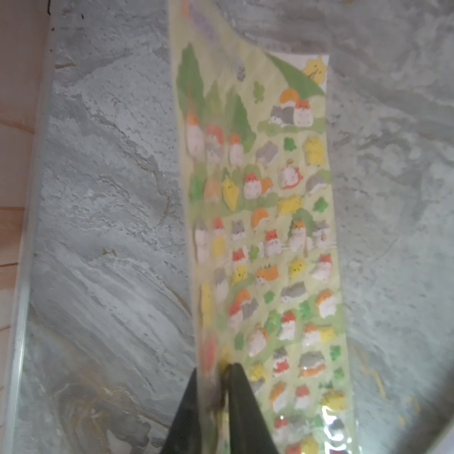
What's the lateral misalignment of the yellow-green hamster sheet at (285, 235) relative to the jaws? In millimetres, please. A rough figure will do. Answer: Roughly 32 mm right for the yellow-green hamster sheet at (285, 235).
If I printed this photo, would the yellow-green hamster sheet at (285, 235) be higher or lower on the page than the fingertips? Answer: In the photo, the yellow-green hamster sheet at (285, 235) appears higher than the fingertips.
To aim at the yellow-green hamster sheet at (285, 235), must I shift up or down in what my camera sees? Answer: Shift up, then it points at the yellow-green hamster sheet at (285, 235).
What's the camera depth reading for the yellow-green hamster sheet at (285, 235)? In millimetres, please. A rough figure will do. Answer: The depth is 120 mm.
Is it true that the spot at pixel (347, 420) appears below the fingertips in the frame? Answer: Yes.
